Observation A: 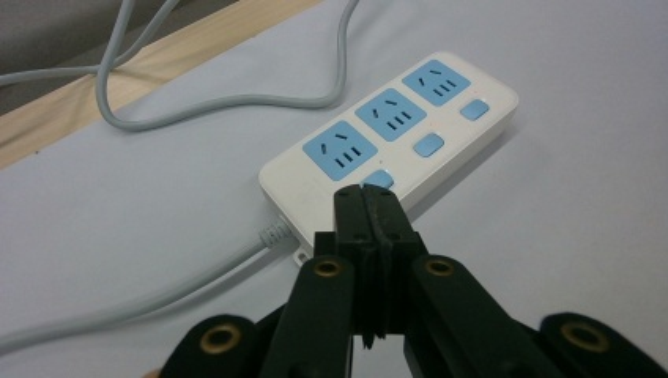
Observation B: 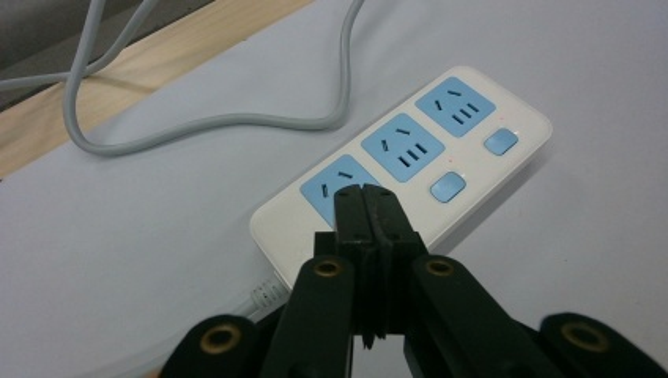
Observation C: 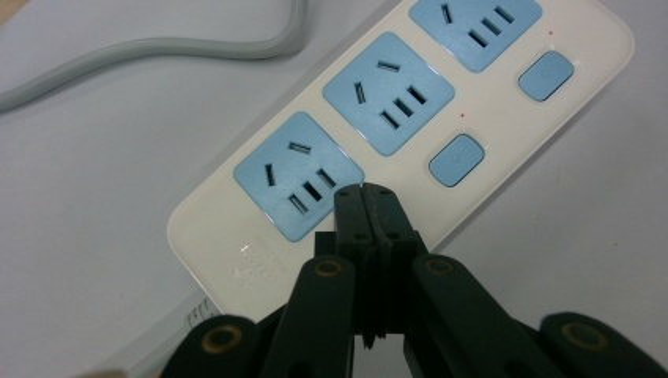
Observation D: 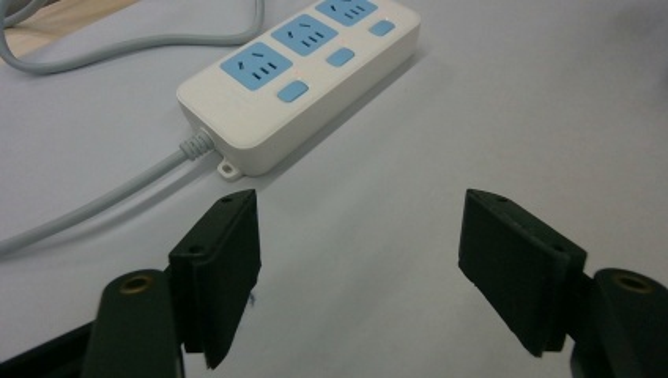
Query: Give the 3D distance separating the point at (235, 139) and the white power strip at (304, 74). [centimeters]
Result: 6.1cm
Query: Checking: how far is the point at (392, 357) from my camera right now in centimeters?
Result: 15.6cm
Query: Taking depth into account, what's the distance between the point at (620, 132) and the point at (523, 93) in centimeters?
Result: 6.6cm
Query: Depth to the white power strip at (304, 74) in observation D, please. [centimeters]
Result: 20.9cm
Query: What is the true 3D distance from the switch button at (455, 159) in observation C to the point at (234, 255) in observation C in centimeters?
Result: 8.1cm
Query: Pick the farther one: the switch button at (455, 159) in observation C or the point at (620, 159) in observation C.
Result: the point at (620, 159) in observation C
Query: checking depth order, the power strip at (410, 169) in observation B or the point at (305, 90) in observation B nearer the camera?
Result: the power strip at (410, 169) in observation B
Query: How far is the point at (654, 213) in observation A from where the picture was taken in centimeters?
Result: 20.8cm
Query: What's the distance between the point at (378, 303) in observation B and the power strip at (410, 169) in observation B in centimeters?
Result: 11.1cm
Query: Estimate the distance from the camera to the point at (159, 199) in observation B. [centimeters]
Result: 21.7cm
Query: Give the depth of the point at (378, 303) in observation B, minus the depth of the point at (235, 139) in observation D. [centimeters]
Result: -10.4cm
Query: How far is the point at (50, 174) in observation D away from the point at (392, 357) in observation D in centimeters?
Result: 22.3cm
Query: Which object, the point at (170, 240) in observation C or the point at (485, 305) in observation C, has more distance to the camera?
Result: the point at (170, 240) in observation C
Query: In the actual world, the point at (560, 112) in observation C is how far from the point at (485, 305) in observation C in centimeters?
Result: 8.7cm
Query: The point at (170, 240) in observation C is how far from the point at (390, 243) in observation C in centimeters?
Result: 8.2cm
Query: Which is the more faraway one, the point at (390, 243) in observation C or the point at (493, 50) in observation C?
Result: the point at (493, 50) in observation C
